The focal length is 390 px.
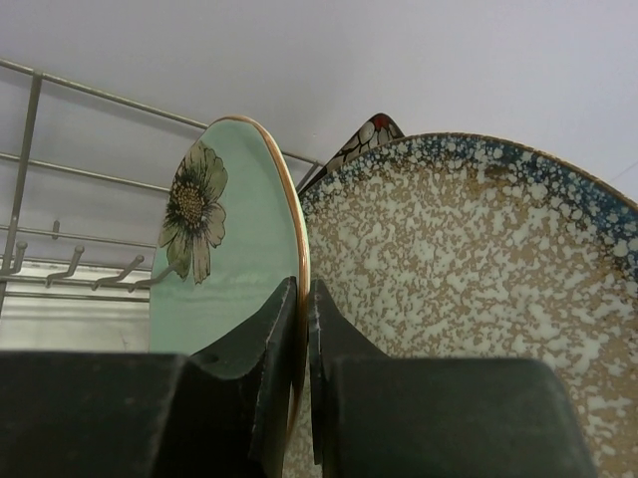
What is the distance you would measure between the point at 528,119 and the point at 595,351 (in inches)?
11.16

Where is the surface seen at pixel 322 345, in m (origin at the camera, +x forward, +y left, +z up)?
(0.085, -0.001, -0.022)

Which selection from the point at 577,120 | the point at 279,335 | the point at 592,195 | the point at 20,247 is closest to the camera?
the point at 279,335

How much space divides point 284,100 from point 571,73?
0.251 meters

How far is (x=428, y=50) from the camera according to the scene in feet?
0.900

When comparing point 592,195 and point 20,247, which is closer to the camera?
point 592,195

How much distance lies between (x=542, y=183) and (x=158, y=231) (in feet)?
0.965

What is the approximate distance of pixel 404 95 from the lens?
0.985ft

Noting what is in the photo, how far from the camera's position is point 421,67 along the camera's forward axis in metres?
0.284

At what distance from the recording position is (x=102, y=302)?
30.6cm

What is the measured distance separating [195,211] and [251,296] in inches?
2.73

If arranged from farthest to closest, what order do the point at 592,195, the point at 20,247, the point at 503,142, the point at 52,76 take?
the point at 20,247 → the point at 52,76 → the point at 503,142 → the point at 592,195

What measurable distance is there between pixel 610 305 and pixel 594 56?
28.3 centimetres

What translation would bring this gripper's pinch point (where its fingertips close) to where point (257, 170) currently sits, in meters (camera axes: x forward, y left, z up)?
(0.027, 0.022, 0.050)

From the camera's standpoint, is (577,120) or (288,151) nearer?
(288,151)

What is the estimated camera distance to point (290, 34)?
9.38 inches

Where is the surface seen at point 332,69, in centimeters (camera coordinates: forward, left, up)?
(26.5, -0.9, 12.0)

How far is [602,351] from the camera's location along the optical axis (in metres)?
0.141

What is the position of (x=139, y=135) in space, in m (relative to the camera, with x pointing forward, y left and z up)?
(0.264, 0.123, 0.074)

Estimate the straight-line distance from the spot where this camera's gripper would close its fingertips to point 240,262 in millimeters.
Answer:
48

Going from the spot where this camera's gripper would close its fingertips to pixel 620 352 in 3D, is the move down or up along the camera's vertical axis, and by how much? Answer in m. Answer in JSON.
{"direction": "down", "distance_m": 0.021}

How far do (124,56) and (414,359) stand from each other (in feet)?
0.821

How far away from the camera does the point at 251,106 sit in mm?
271

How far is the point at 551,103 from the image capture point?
1.153 feet

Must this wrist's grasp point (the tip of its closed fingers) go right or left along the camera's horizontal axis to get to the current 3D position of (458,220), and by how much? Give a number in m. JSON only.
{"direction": "right", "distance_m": 0.074}

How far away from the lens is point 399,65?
0.913ft

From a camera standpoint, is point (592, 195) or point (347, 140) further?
point (347, 140)
